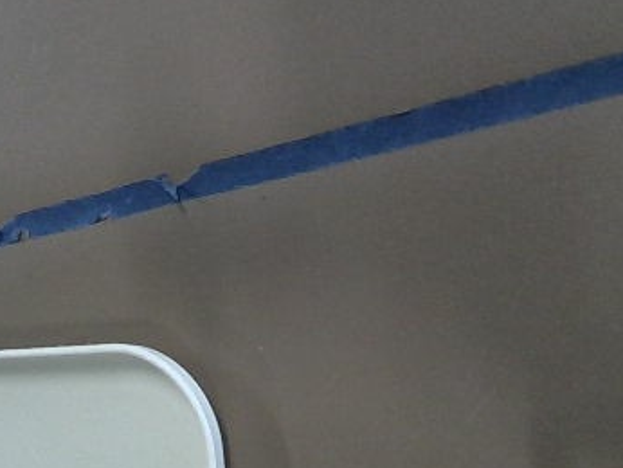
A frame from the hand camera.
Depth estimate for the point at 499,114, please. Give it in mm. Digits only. 220
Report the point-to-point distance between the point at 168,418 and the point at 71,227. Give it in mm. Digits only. 73
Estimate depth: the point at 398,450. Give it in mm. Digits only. 233
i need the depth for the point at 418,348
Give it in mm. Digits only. 230
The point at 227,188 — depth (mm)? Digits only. 255
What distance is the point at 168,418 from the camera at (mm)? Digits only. 264
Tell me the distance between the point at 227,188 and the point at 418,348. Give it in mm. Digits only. 76
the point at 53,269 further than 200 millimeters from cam Yes
